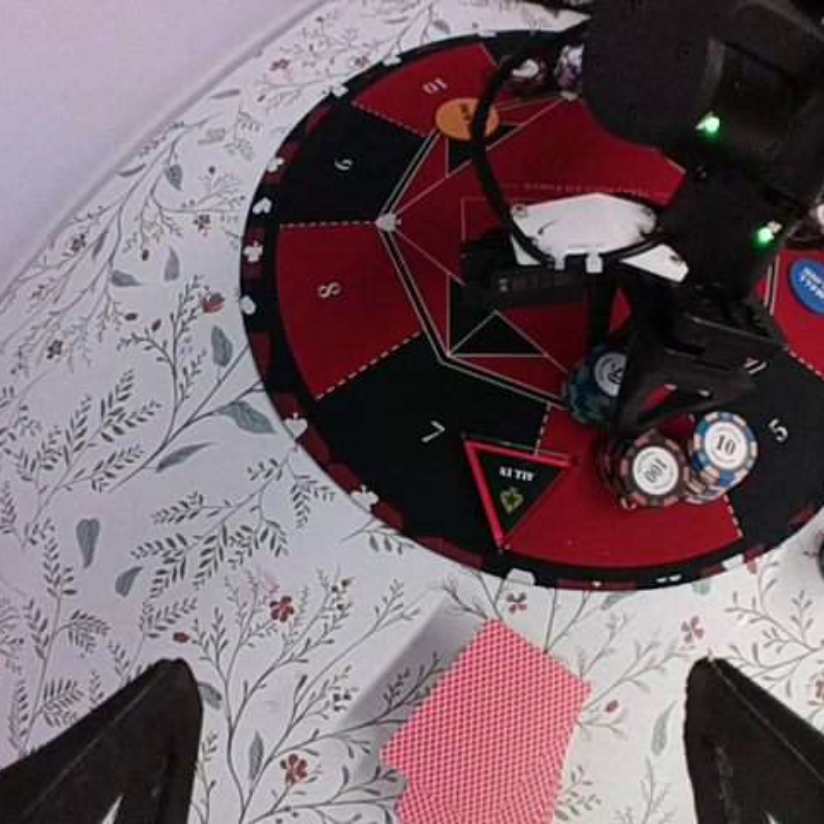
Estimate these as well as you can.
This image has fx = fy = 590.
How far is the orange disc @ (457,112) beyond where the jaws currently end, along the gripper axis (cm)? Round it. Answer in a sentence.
The orange disc @ (457,112) is 41cm ahead.
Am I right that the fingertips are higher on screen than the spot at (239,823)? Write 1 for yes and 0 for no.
1.
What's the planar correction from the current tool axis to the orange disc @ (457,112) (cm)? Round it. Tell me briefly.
1cm to the right and 11cm up.
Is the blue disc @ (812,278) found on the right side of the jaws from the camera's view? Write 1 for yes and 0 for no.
1
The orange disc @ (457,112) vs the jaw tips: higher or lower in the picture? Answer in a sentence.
In the picture, the orange disc @ (457,112) appears higher than the jaw tips.
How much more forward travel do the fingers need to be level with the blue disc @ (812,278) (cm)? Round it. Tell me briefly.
Approx. 31cm.
